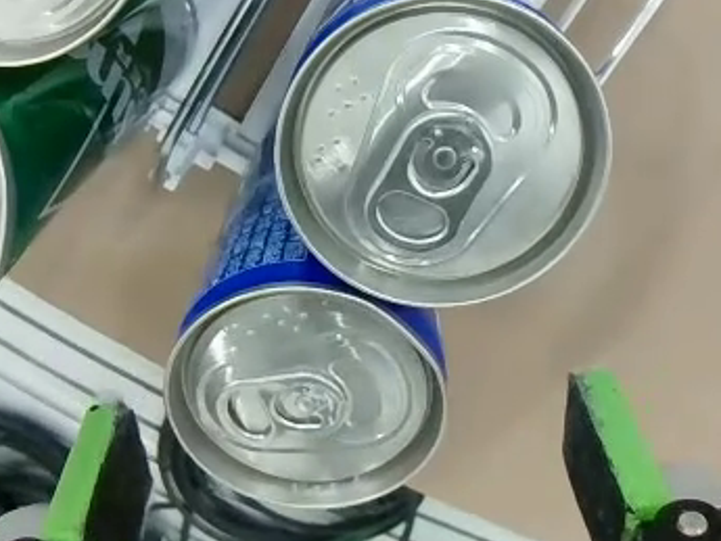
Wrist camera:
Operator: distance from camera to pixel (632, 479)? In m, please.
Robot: 0.107
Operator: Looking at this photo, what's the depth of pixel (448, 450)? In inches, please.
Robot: 12.8
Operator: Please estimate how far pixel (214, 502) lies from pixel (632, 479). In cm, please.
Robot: 46.8
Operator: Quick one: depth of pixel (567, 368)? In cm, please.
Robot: 30.4
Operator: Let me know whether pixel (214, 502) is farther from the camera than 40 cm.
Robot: yes
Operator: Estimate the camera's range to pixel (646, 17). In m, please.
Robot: 0.235
